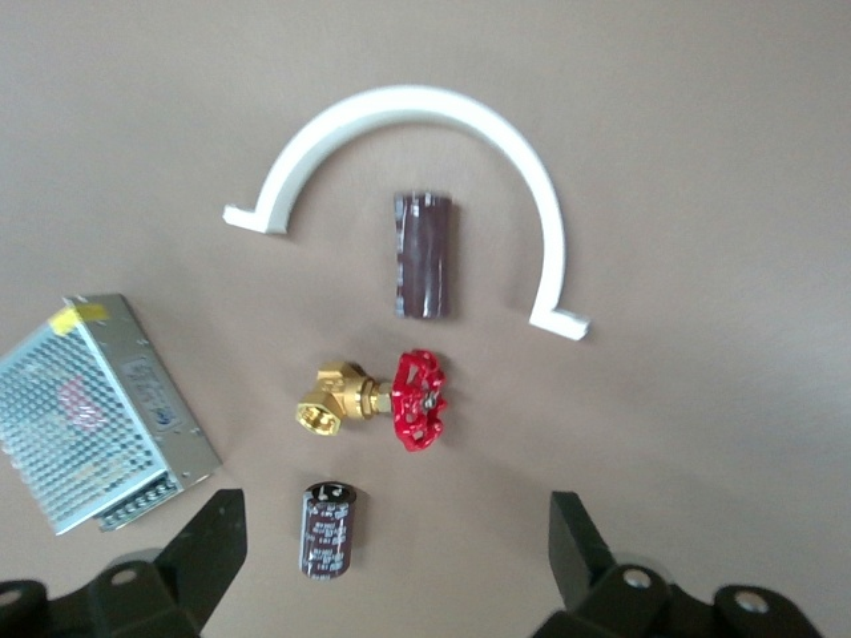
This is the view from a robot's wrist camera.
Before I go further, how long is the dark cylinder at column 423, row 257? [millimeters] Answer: Around 62 mm
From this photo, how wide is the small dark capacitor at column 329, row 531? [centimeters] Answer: Around 2.9 cm
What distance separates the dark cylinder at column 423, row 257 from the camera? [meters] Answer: Around 0.255 m
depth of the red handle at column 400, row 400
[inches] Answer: Around 9.6 in
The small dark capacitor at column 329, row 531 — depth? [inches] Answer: Around 11.4 in
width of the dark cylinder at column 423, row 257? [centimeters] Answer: Around 2.6 cm
